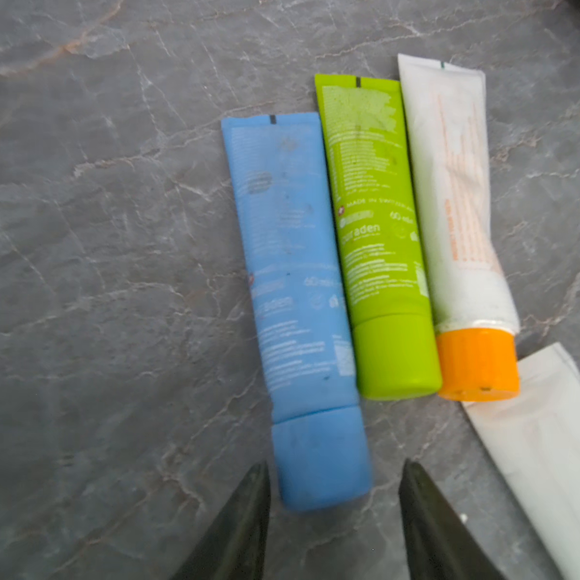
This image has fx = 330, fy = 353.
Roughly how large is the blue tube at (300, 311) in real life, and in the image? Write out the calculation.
Actual size ≈ 14.6 cm
Edge pixels: (269, 115), (331, 505)
Size in pixels = √((331 - 269)² + (505 - 115)²) = 395 px
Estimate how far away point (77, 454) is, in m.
0.11
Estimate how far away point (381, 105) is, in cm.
15.5
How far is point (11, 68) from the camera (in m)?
0.15
